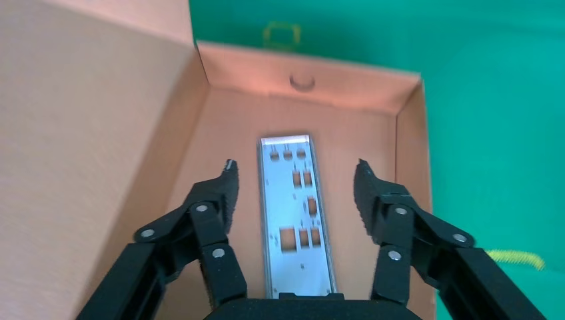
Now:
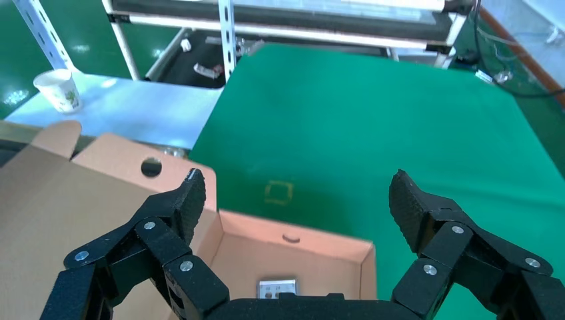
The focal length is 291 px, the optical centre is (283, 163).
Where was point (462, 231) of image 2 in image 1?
on the gripper
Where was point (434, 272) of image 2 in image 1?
on the gripper
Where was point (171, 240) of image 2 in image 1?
on the gripper
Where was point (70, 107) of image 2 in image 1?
out of view
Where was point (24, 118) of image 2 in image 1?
out of view
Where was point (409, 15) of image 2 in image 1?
out of view
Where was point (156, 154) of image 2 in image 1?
out of view
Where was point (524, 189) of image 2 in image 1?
out of view
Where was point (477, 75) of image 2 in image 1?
out of view
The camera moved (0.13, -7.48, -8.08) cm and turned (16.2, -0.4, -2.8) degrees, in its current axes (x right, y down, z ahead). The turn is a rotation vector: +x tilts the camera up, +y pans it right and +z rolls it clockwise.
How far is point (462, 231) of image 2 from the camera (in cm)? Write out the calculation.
Same point in image 1: it moves with the camera, so can't triangulate
Depth: about 10.5 cm
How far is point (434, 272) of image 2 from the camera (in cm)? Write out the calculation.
Same point in image 1: it moves with the camera, so can't triangulate
Depth: about 8.5 cm
